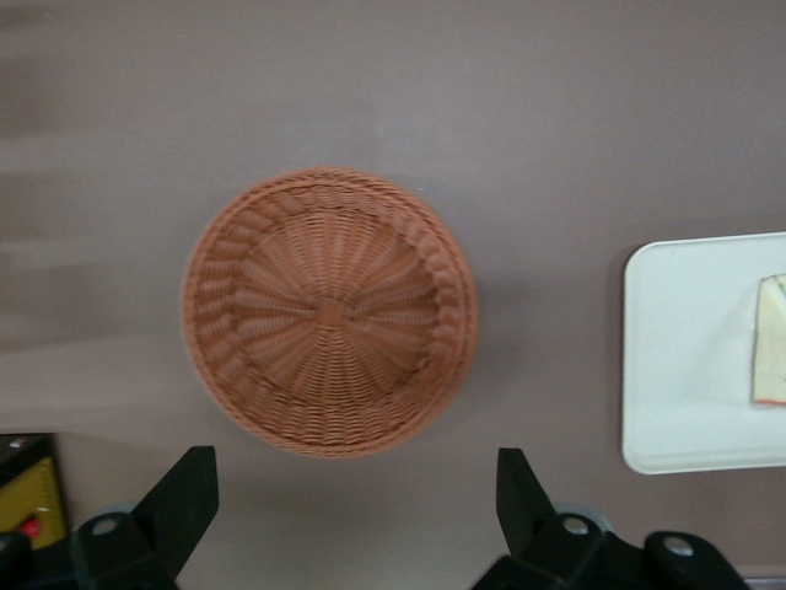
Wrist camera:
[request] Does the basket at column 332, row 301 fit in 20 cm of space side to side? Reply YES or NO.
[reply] NO
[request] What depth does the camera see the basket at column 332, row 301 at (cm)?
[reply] 51.1 cm
